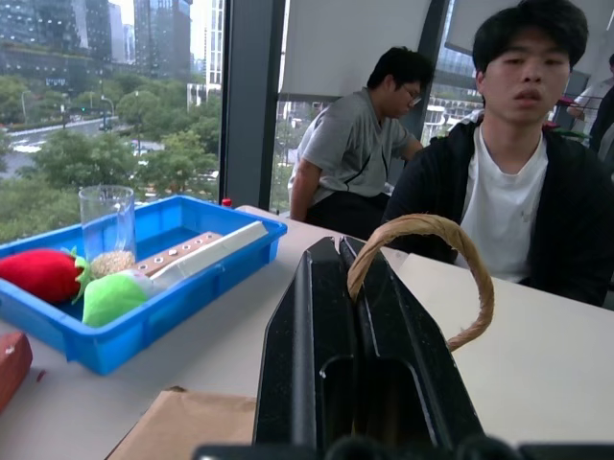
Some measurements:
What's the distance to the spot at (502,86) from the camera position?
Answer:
74.4cm
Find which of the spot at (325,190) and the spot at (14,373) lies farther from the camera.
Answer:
The spot at (325,190)
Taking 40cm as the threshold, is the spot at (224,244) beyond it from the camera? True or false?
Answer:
True
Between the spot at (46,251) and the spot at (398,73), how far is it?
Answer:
100.9cm
